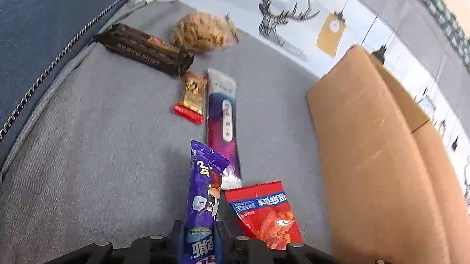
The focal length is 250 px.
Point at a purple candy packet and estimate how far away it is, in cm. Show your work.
Position in the image: (222, 87)
Edge pixels: (207, 129), (235, 128)
Span in pixels = √((235 − 207)² + (129 − 128)²) = 28 px
Real span ≈ 2.9 cm
Distance from the camera = focal length × real span / span in pixels = 250 × 2.9 / 28 = 25.9 cm
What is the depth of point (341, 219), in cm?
24.2
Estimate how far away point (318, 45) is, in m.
0.492
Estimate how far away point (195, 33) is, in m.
0.275
